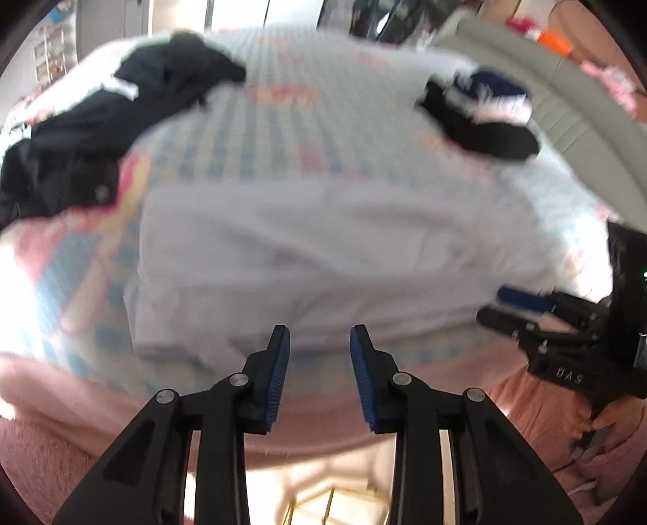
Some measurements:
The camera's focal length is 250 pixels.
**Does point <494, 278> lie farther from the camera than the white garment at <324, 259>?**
yes

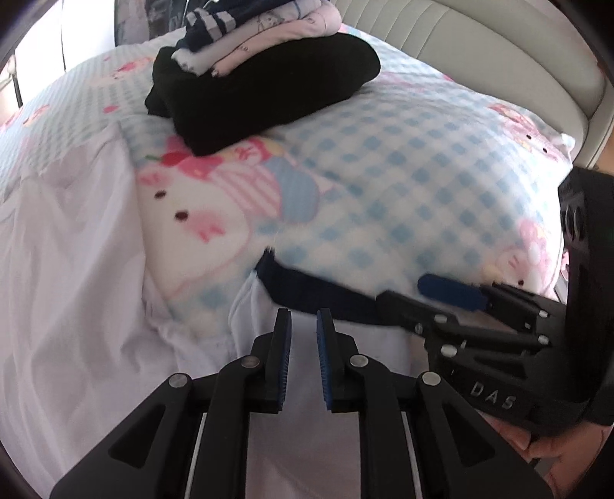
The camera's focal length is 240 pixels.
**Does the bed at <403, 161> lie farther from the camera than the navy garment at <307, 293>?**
yes

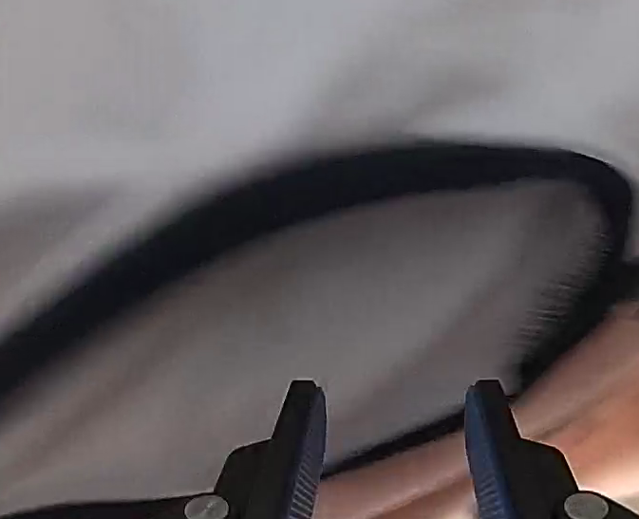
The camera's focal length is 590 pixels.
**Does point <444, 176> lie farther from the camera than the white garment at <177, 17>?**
no

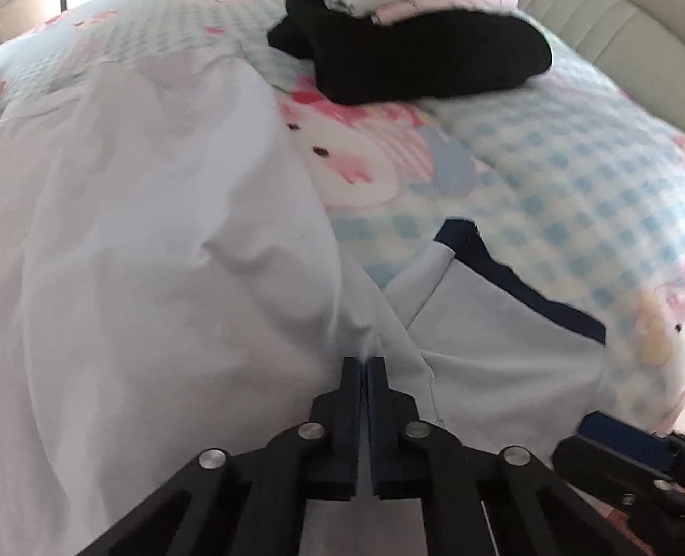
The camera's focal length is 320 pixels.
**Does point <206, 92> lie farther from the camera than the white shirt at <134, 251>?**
yes

